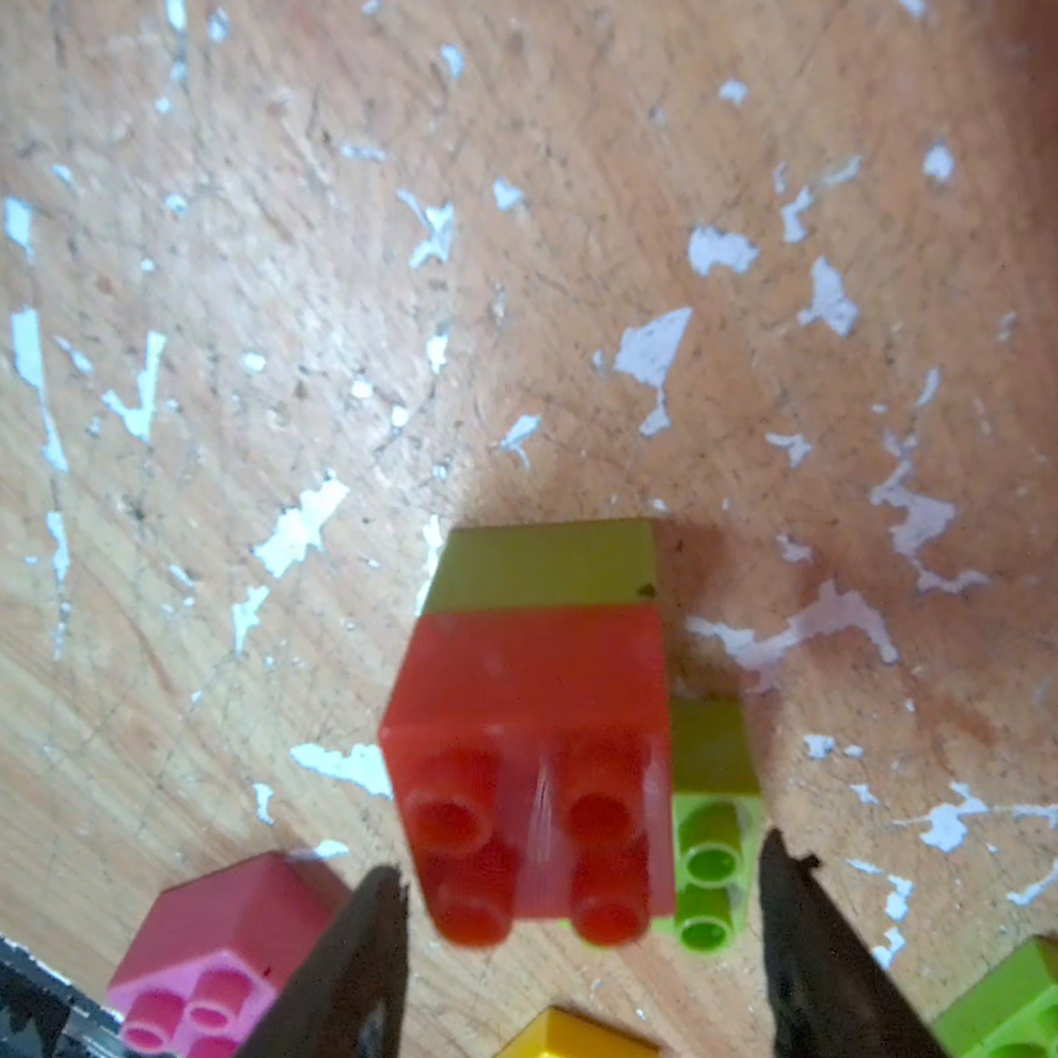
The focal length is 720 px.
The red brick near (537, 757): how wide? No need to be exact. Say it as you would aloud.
Thirty millimetres.

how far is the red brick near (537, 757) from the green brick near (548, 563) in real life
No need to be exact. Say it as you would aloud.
Twenty-nine millimetres.

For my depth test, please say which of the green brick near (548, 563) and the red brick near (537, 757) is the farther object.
The green brick.

